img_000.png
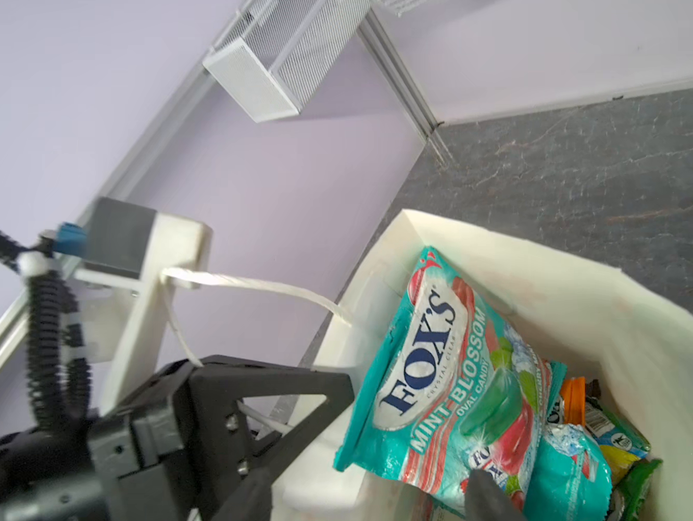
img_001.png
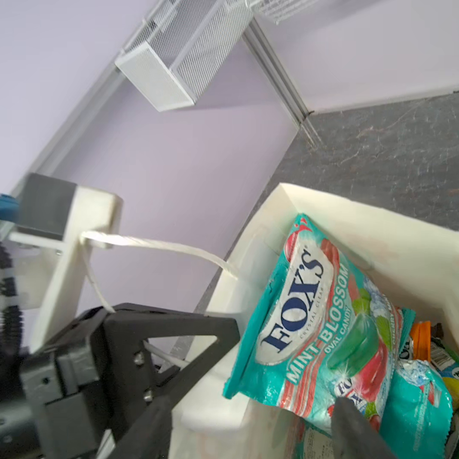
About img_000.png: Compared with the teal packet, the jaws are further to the left in the image.
